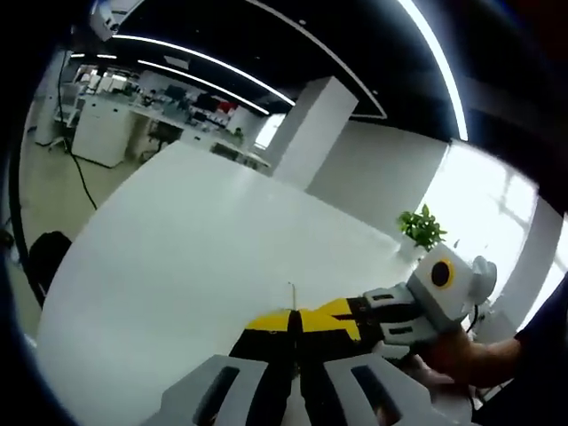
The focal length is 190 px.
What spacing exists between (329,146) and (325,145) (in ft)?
0.311

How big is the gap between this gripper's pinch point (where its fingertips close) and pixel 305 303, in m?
0.066

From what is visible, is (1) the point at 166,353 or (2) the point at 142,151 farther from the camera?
(2) the point at 142,151

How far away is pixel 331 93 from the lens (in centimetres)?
238.4

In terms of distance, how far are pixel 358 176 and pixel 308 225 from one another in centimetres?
295.1

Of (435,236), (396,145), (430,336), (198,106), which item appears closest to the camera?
(430,336)

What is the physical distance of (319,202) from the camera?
43.35 inches

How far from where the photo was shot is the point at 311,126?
8.429 feet

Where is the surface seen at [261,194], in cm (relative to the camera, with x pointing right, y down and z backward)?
(-8.5, -7.9, -50.5)

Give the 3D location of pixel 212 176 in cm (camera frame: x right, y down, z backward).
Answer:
(-19.8, -11.8, -42.6)

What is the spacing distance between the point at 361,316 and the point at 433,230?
3.747ft

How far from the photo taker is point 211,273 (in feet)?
0.488

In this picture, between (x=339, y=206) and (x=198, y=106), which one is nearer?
(x=339, y=206)

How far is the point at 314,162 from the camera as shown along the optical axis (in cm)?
291.1

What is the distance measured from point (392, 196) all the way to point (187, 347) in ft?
9.668

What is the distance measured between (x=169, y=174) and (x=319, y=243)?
0.327 metres

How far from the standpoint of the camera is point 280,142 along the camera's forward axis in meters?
2.796

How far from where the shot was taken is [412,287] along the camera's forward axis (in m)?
0.157

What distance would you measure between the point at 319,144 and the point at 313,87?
1039 mm

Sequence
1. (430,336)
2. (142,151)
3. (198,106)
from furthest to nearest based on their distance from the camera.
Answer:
(198,106) > (142,151) > (430,336)

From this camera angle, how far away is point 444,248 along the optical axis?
129mm

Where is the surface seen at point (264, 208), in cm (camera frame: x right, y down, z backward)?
(-6.1, -3.4, -40.6)

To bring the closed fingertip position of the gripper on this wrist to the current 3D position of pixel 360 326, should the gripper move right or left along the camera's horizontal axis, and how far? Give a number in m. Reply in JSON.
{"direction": "right", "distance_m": 0.055}

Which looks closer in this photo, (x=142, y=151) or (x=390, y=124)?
(x=142, y=151)

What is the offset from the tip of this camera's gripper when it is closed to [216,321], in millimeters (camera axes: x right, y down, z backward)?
(-49, 16, 16)

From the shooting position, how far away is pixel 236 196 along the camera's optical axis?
14.96 inches

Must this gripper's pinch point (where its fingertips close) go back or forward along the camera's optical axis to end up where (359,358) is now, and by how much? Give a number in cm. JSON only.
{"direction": "back", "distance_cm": 6.8}
